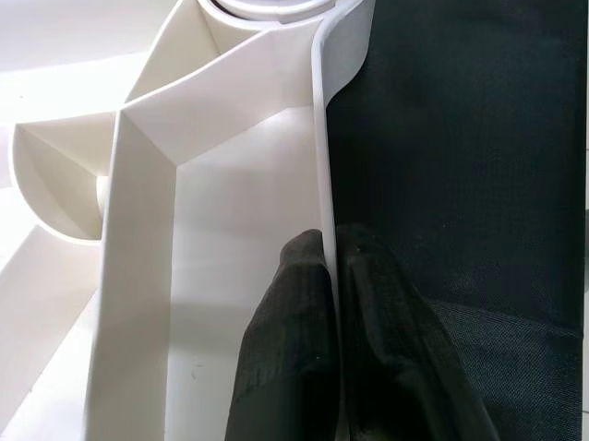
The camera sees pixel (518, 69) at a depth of 108 millimeters.
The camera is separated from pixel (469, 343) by 87 millimeters.
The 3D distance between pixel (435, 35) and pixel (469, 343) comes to 91 millimeters.
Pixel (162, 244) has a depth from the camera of 109 millimeters.
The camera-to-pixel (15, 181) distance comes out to 95 millimeters.
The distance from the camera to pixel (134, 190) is 98 millimeters.
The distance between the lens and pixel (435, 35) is 116 millimeters.
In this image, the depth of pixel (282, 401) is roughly 41 millimeters.
